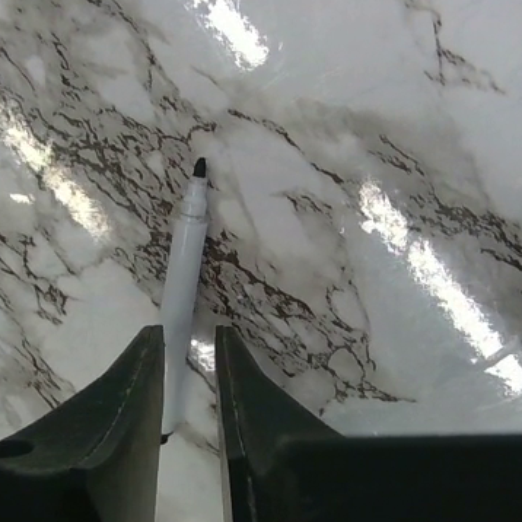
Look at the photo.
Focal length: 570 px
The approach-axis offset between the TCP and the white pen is 2.4 centimeters.
